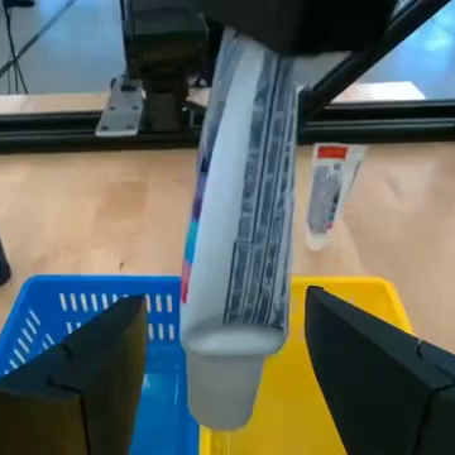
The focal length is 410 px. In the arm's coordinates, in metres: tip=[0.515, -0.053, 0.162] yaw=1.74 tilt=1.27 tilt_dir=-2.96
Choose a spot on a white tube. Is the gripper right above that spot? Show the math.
White tube: pixel (239, 240)
Spot straight below the gripper: below the picture
Offset right in the picture: about 0.000 m
Offset up in the picture: about -0.023 m, ignoring height (the point only appears above the landing spot because of the viewpoint)
Picture right, in the arm's axes = (cos(yaw), sin(yaw)) = (cos(1.74), sin(1.74)) = (-0.168, 0.986)
Picture up, in the arm's axes = (-sin(yaw), cos(yaw)) = (-0.986, -0.168)
Move = offset right * picture right + offset up * picture up = 0.000 * (-0.168, 0.986) + (-0.023) * (-0.986, -0.168) = (0.023, 0.004) m
Target = tip + move = (0.515, -0.053) + (0.023, 0.004) = (0.538, -0.049) m
Length of the move = sqrt(0.023^2 + 0.004^2) = 0.023 m
Lined up (within 0.02 m)? 0.023 >= 0.02, so no
